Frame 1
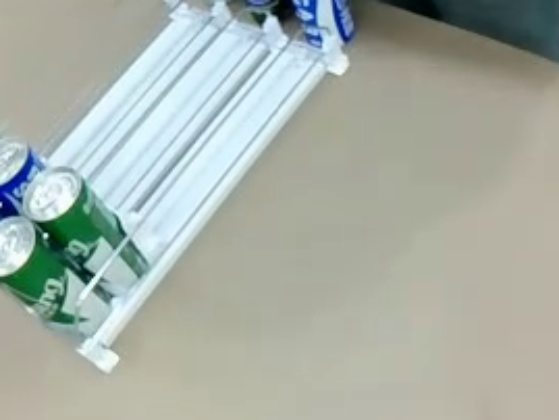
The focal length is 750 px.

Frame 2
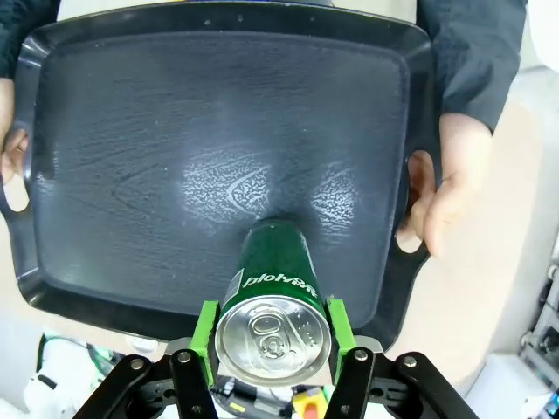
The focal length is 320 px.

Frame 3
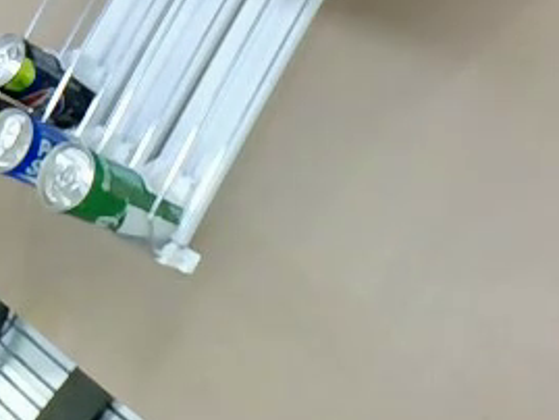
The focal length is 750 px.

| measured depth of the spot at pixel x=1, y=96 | 0.621 m |
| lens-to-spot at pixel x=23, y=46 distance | 0.604 m |
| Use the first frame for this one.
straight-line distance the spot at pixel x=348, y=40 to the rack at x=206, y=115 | 0.162 m |
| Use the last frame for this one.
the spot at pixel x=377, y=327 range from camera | 0.560 m |
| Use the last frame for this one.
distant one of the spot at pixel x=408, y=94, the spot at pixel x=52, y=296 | the spot at pixel x=52, y=296 |
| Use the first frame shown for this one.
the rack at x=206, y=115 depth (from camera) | 0.751 m |
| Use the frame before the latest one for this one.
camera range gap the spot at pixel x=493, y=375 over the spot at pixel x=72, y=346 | 0.811 m |
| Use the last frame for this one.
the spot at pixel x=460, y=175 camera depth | 0.561 m |
